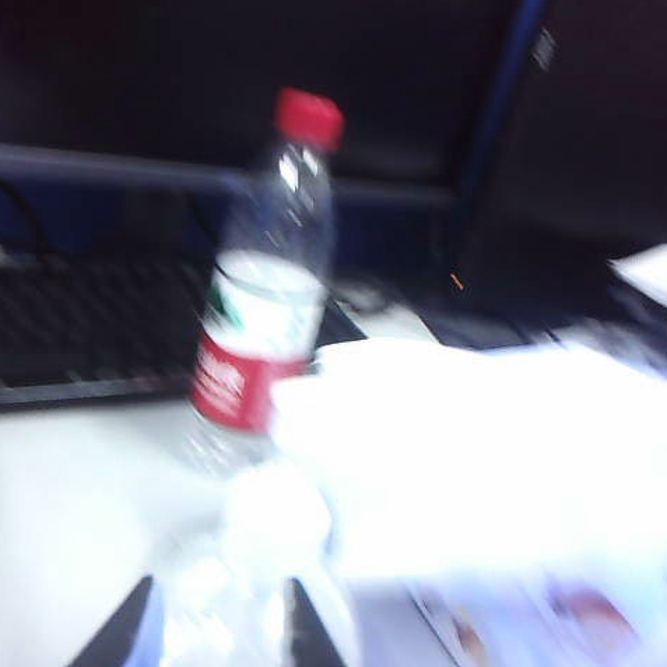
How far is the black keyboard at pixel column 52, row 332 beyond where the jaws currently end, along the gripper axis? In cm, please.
30.3
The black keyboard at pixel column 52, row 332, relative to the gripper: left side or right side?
left
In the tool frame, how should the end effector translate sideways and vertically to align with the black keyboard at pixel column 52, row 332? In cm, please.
left: 14.7 and down: 12.4
